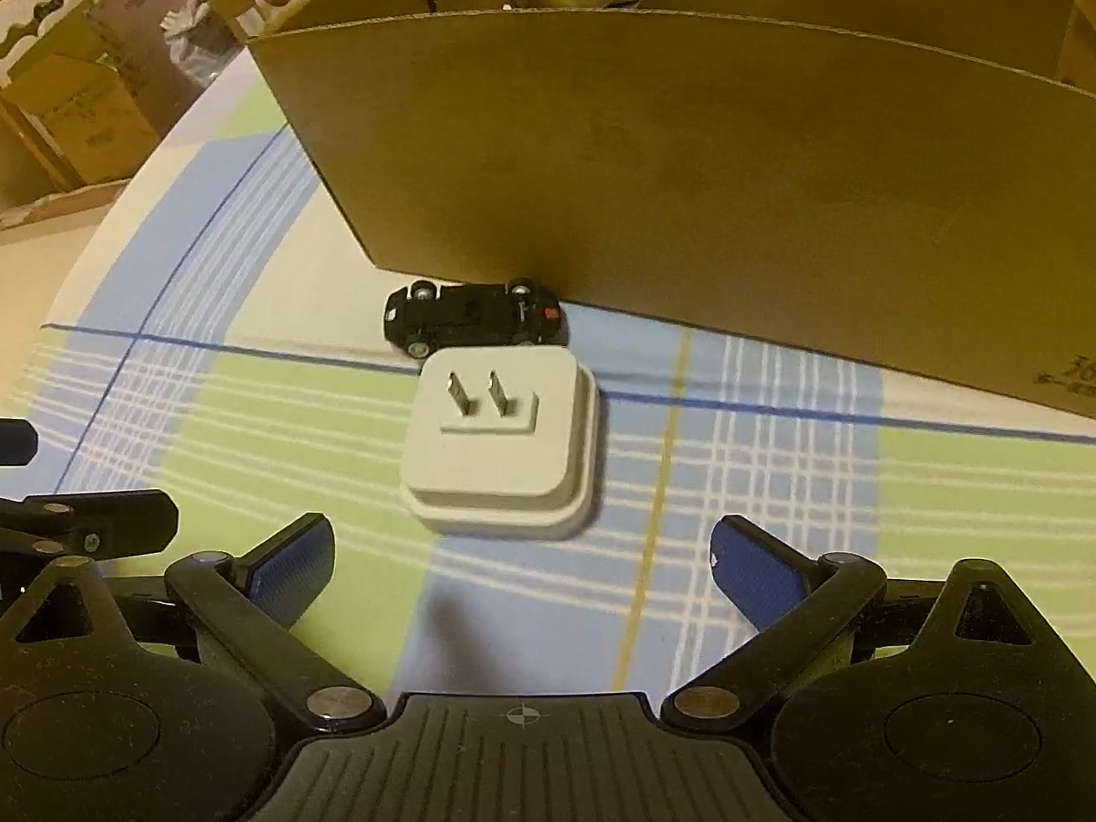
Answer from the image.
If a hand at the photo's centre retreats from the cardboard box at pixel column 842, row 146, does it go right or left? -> left
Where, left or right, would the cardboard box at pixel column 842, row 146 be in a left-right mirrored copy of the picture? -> left
